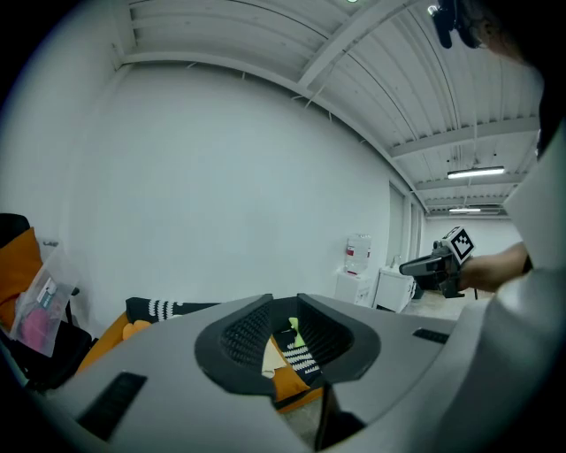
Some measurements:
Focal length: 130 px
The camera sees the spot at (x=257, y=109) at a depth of 104.2cm.
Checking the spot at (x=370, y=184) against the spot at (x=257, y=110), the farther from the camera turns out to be the spot at (x=370, y=184).
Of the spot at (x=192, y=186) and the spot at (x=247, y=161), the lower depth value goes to the spot at (x=192, y=186).
